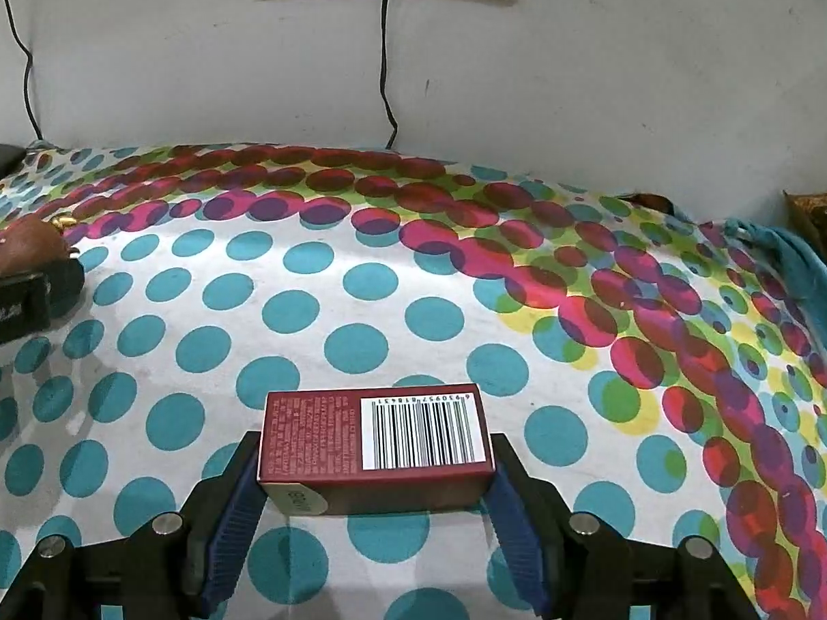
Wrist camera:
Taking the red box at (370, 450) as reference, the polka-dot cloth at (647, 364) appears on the right side in the photo.
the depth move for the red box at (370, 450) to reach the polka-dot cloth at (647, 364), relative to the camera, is farther
